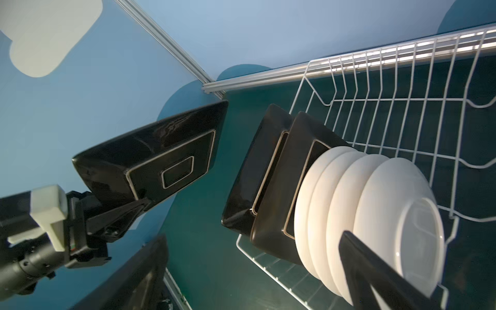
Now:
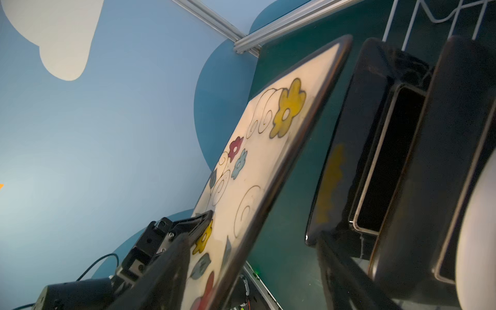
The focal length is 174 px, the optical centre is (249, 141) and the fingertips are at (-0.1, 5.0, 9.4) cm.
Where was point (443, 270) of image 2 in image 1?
[287, 229]
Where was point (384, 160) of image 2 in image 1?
[271, 170]
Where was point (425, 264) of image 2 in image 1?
[278, 227]
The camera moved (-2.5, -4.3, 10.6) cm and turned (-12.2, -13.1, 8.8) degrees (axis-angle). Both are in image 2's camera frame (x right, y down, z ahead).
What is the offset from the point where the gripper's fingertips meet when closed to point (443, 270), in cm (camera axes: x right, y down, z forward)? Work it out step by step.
In image 1: (287, 229)
Lens distortion: small
Corrected for the turn = (287, 229) rotated by (12.2, 13.1, -8.8) degrees = (337, 182)
Disparity in x = 337 - 443 = -106 px
Pixels from centre = 337 - 249 = 88 px
Depth = (focal length * move right - pixels from centre * move ahead) / disparity = (174 * (-2.5) - 88 * 10.6) / (-106) = (-435 - 932.8) / (-106) = -1367.8 / (-106) = 12.9 cm
Right of the camera ≈ 14.4 cm
Down from the camera ≈ 9.1 cm
Offset = (right, down, depth) - fingertips = (14.4, 9.1, 12.9) - (-0.1, 5.0, 9.4) = (14.5, 4.1, 3.5) cm
Is that point where the fingertips would close? no
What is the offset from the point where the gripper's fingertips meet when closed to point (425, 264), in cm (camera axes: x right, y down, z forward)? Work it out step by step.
In image 1: (278, 227)
Lens distortion: small
Corrected for the turn = (278, 227) rotated by (12.2, 13.1, -8.8) degrees = (328, 181)
Disparity in x = 328 - 425 = -97 px
Pixels from centre = 328 - 249 = 79 px
Depth = (focal length * move right - pixels from centre * move ahead) / disparity = (174 * (-2.5) - 79 * 10.6) / (-97) = (-435 - 837.4) / (-97) = -1272.4 / (-97) = 13.1 cm
Right of the camera ≈ 13.3 cm
Down from the camera ≈ 8.8 cm
Offset = (right, down, depth) - fingertips = (13.3, 8.8, 13.1) - (-0.1, 5.0, 9.4) = (13.4, 3.8, 3.7) cm
Is that point where the fingertips would close? no
